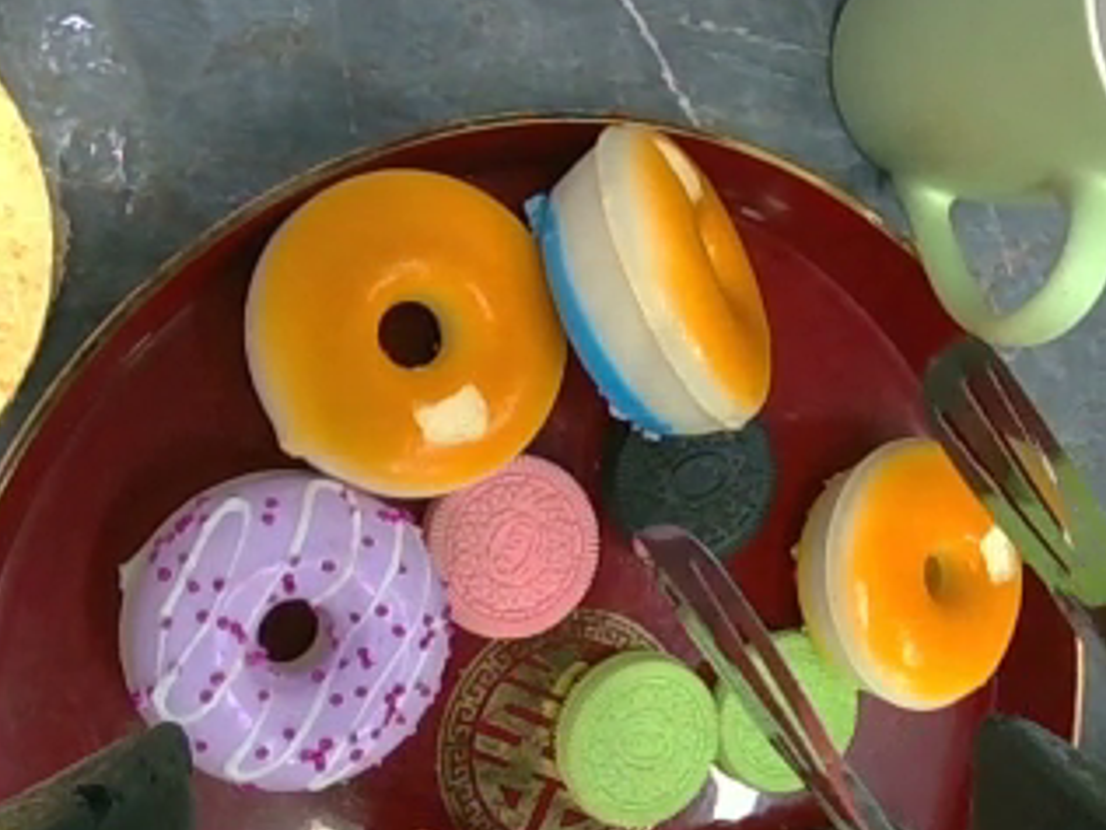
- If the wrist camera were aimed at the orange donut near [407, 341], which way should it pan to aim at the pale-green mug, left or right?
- right
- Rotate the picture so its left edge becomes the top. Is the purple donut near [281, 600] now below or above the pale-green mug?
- above
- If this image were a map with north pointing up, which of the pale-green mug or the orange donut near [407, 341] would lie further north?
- the pale-green mug
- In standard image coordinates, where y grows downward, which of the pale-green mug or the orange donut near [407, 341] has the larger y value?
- the orange donut
